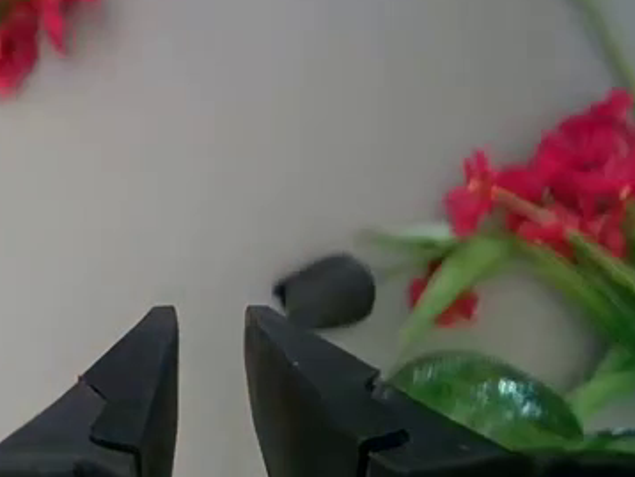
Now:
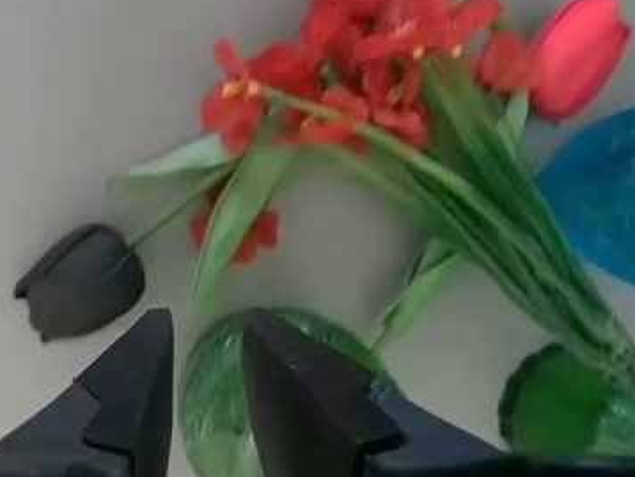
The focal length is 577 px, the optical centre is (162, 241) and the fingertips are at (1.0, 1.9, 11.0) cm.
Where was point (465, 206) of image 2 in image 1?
out of view
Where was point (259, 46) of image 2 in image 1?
[497, 166]
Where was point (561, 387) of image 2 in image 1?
out of view
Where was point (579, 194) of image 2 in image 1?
out of view
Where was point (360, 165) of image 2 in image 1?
[562, 270]
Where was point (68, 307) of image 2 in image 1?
[311, 307]
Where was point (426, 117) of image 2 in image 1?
[626, 243]
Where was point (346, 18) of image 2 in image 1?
[567, 164]
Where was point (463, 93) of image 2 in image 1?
out of view
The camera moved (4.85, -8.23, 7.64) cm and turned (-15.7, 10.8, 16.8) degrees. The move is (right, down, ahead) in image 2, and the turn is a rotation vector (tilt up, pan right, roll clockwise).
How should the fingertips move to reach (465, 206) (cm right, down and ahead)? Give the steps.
Match in image 1: out of view, so can't triangulate
Estimated depth ≈ 19.5 cm
Right of the camera = (x - centre x) × depth / focal length = (465 - 162) × 19.5 / 577 = 10.2 cm
Down from the camera = (y - centre y) × depth / focal length = (206 - 241) × 19.5 / 577 = -1.2 cm
From the fingertips = (right, down, depth) - fingertips = (10.2, -1.2, 19.5) - (1.0, 1.9, 11.0) = (9.2, -3.1, 8.5) cm
Is that point where the fingertips would close? no
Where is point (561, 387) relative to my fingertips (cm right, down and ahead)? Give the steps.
Match in image 1: out of view, so can't triangulate
Estimated depth ≈ 24.7 cm
Right of the camera ≈ 17.3 cm
Down from the camera ≈ 6.3 cm
From the fingertips = (right, down, depth) - fingertips = (17.3, 6.3, 24.7) - (1.0, 1.9, 11.0) = (16.3, 4.4, 13.7) cm
Is that point where the fingertips would close? no
